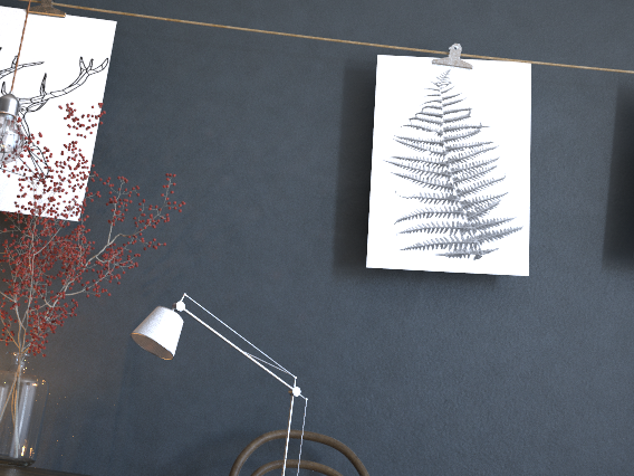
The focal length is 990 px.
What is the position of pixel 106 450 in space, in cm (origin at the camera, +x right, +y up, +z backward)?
(-60, -61, -281)

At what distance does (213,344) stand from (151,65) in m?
0.90

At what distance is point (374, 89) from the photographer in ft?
10.1

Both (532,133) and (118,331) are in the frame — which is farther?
(532,133)

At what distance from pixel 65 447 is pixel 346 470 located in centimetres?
80

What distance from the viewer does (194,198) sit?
117 inches

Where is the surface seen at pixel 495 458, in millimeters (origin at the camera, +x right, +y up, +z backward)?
(502, -624, -2870)

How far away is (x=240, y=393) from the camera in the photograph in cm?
287

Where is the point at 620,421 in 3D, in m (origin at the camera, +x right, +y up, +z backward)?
(0.86, -0.52, -2.92)

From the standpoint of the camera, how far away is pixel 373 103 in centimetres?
308

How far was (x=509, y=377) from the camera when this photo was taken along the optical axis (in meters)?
2.93

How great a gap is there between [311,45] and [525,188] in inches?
31.2

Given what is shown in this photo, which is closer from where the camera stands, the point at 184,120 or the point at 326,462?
the point at 326,462

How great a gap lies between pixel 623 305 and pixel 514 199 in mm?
451

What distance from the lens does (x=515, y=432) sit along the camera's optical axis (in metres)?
2.89

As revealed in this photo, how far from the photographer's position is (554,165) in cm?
307

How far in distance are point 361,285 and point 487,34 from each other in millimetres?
904

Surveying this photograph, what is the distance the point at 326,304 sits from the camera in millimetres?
2936

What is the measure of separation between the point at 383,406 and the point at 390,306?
0.29 meters

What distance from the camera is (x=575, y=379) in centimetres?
294

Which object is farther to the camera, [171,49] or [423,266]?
[171,49]
